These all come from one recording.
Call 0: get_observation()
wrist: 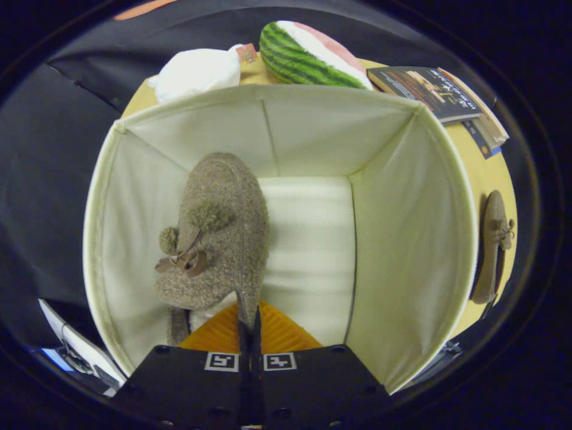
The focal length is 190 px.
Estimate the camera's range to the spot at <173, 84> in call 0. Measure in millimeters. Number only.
169
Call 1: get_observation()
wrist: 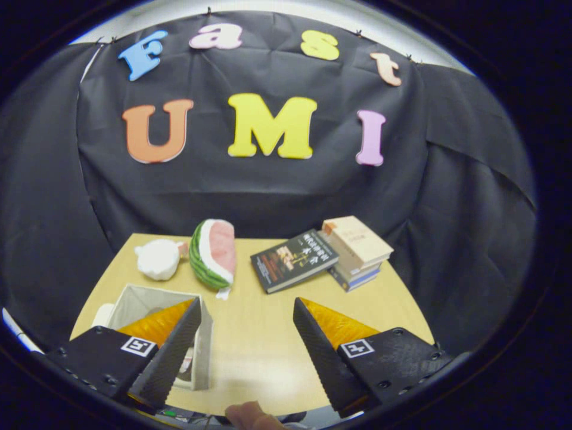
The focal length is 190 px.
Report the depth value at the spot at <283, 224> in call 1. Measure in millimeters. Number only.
898
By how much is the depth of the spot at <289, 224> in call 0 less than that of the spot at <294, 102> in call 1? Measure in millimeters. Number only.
455
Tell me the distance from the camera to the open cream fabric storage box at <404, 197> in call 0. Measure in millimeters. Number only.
120
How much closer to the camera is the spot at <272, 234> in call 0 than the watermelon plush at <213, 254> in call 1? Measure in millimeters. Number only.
303
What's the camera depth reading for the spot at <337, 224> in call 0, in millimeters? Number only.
217
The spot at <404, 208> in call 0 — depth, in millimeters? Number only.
120
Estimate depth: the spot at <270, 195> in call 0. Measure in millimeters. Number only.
223
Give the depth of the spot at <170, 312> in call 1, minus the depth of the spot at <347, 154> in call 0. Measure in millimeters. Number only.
-54
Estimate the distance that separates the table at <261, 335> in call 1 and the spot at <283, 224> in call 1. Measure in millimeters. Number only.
584
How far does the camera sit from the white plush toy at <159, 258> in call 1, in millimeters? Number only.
483
